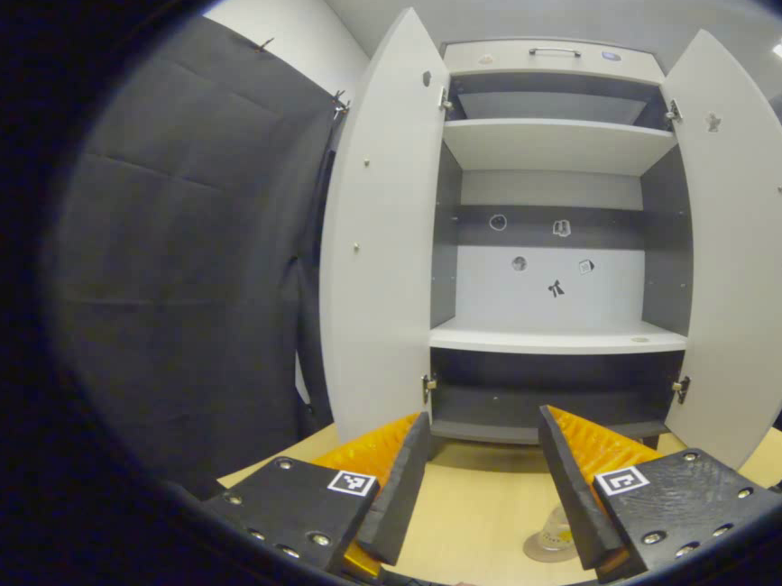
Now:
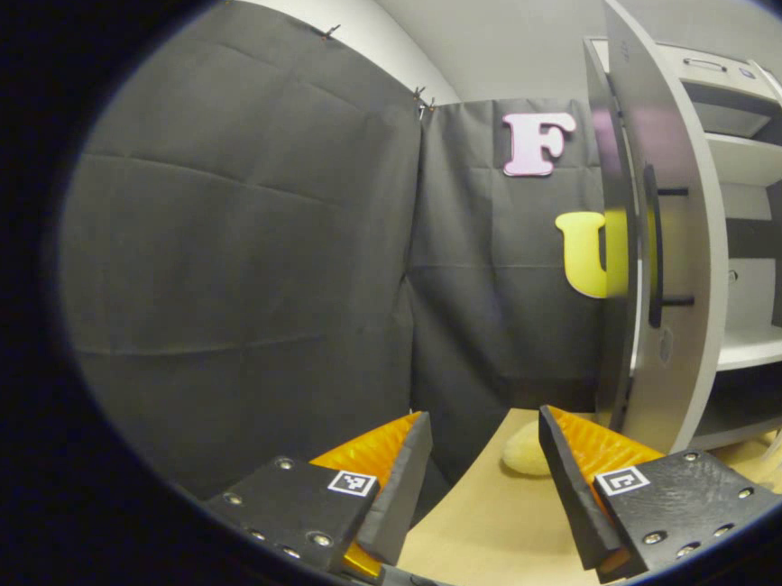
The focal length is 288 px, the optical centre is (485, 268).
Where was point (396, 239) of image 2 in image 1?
[291, 226]
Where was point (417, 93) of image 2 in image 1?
[336, 96]
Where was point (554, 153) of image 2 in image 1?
hidden
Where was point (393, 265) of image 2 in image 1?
[286, 249]
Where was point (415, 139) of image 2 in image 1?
[323, 138]
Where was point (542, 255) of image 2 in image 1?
hidden
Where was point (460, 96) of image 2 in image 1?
hidden
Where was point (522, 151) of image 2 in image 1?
hidden
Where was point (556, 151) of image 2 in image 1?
hidden
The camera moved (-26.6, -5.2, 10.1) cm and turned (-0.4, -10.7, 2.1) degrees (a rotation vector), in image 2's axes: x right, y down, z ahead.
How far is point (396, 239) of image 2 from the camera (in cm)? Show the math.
Same point in image 1: (291, 226)
Lens distortion: too large to triangulate
Depth ~ 93.3 cm
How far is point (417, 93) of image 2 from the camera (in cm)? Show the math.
Same point in image 1: (336, 96)
Lens distortion: too large to triangulate
Depth ~ 107.6 cm
